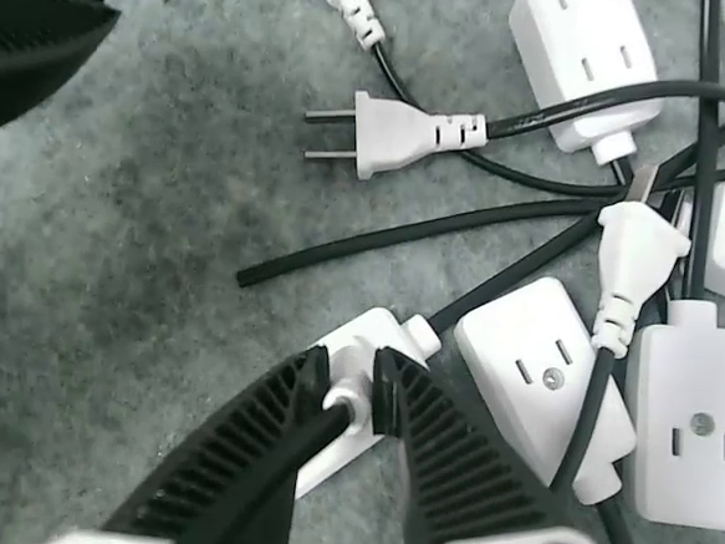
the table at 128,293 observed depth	15.4 cm
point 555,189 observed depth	15.7 cm
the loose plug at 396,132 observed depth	15.7 cm
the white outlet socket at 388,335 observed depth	14.8 cm
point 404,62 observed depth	16.2 cm
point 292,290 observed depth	15.4 cm
